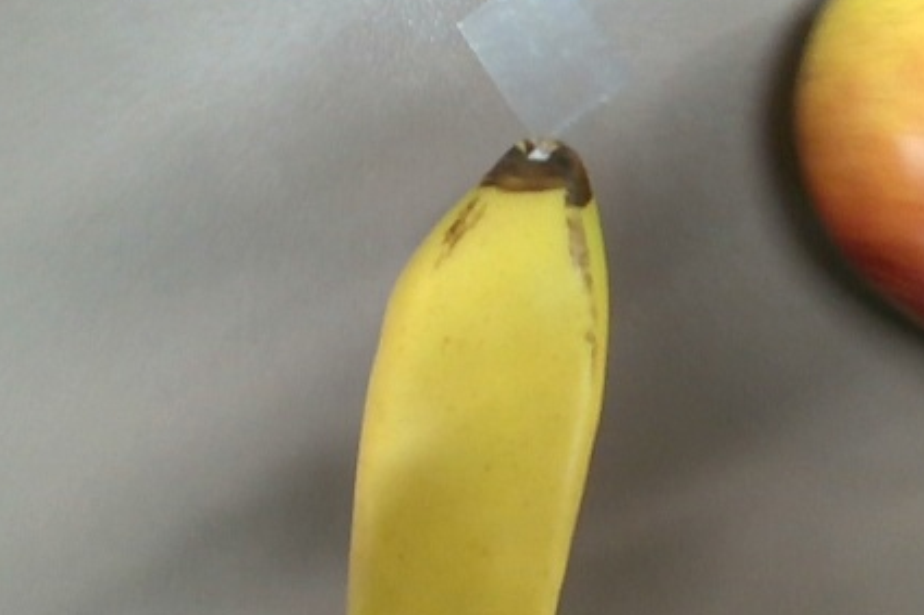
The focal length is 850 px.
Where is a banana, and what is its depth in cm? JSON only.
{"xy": [483, 405], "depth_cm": 11.8}
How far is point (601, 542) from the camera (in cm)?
20.7
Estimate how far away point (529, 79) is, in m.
0.173
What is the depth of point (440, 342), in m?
0.117
